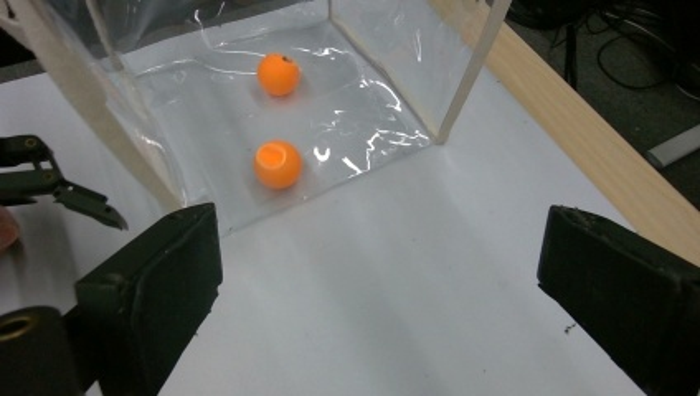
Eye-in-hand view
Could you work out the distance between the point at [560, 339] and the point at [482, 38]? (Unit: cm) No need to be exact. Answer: 23 centimeters
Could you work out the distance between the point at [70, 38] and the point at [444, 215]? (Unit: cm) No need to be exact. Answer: 27 centimeters
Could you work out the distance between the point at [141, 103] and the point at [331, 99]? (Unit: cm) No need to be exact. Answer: 18 centimeters
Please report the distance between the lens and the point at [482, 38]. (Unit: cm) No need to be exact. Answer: 25 centimeters
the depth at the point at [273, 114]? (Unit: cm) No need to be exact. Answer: 35 centimeters
